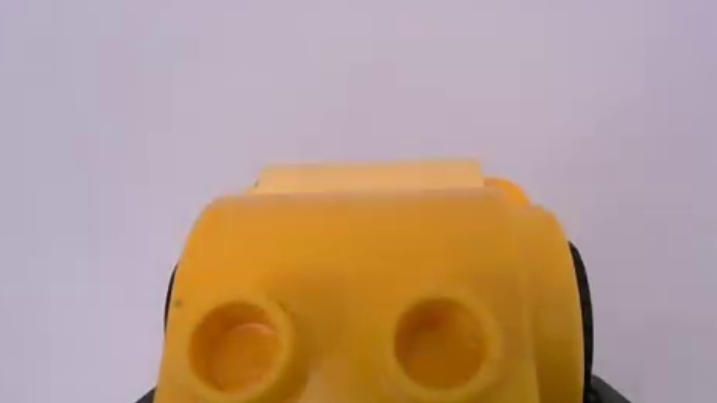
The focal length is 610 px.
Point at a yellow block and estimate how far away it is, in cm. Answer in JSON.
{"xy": [369, 389], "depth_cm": 6.2}
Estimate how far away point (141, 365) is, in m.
0.203
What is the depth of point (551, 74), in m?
0.251
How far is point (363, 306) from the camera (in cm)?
6.5
